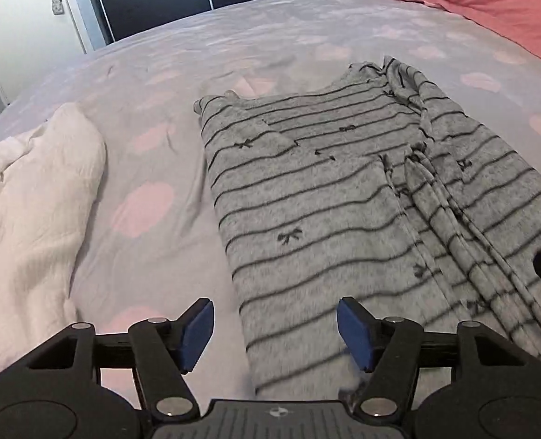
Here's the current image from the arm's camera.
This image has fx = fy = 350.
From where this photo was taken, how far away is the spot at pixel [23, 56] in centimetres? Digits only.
186.6
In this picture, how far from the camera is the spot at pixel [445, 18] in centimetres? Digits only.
72.6
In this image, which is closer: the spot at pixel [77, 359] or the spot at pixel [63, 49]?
spot at pixel [77, 359]
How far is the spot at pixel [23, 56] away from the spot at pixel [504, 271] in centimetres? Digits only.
285.3
